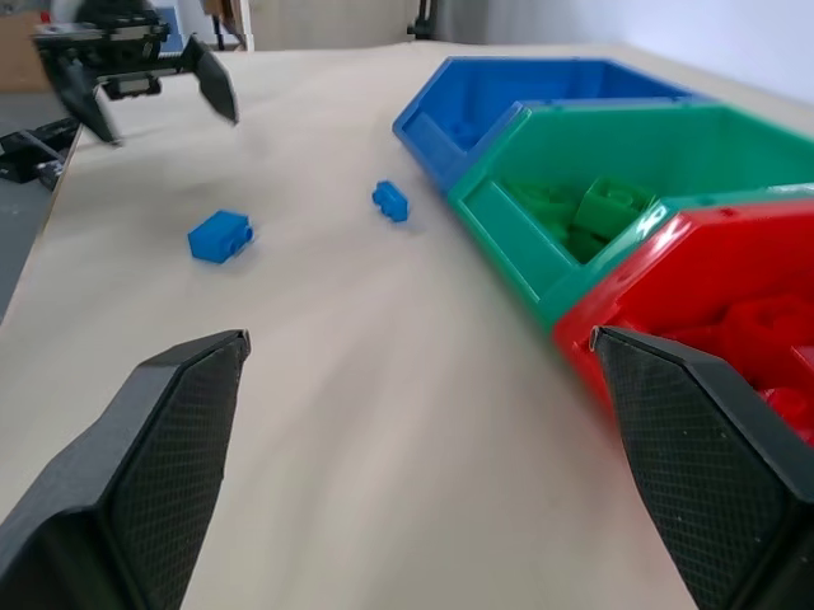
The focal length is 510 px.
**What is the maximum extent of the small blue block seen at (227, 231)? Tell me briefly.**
close to 3.6 centimeters

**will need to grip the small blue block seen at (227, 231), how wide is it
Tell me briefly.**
Something like 2.5 centimeters.

